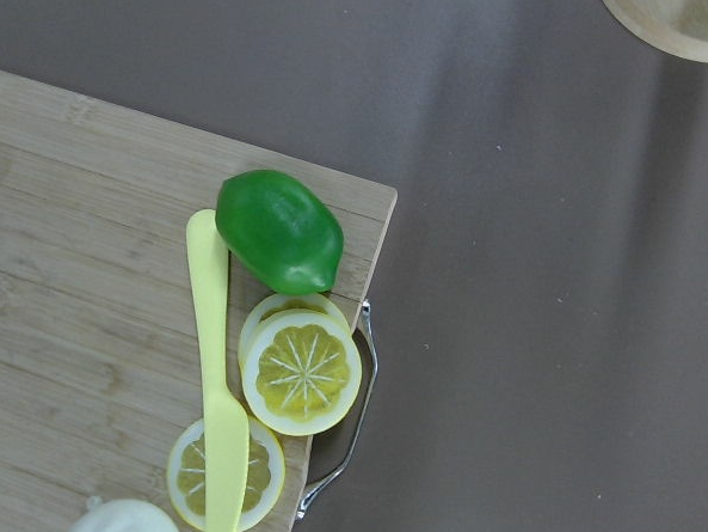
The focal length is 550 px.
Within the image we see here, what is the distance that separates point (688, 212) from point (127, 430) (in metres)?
0.323

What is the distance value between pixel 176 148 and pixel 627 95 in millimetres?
258

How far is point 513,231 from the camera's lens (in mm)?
308

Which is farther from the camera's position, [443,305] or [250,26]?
[250,26]

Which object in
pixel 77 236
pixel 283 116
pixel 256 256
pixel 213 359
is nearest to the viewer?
pixel 256 256

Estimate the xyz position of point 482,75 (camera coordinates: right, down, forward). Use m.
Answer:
(0.075, -0.111, 0.323)

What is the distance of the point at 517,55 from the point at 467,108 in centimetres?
4.4

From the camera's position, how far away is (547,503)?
0.286 metres

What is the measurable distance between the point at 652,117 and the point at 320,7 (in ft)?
0.667

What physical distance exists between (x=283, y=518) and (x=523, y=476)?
125mm

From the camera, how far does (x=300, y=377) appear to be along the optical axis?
267 mm

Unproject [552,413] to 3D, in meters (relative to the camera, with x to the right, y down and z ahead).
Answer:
(0.104, 0.077, 0.293)

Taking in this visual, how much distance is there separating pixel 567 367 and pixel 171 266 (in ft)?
0.717

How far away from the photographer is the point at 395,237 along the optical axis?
30.9 cm

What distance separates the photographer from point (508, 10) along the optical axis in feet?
1.078

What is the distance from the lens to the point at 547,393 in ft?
0.966

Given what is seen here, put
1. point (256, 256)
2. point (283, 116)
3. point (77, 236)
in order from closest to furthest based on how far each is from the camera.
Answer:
point (256, 256)
point (77, 236)
point (283, 116)

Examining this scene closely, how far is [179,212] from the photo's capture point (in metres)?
0.299

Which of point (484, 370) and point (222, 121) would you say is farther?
point (222, 121)

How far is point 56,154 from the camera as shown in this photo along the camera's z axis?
0.306 meters

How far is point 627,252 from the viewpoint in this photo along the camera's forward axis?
0.305 metres

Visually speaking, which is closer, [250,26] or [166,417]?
[166,417]

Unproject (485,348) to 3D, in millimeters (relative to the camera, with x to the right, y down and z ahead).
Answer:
(71, 44, 299)
